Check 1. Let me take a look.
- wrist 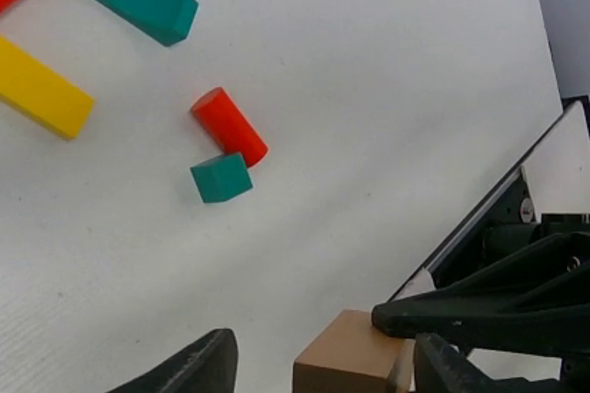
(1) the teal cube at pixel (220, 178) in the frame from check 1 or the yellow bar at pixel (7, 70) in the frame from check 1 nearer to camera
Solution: yellow bar
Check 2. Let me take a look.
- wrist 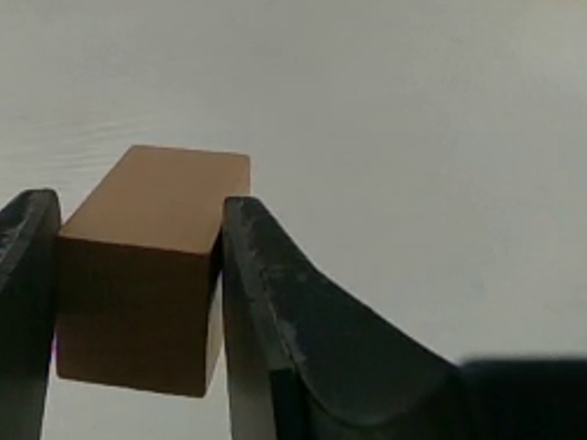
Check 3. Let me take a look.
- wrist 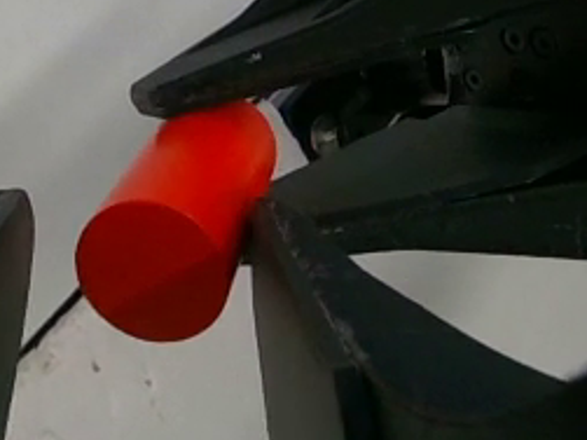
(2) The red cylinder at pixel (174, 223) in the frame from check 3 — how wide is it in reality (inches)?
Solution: 0.8
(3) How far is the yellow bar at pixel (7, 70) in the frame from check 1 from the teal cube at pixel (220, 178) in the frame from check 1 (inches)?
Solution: 4.8
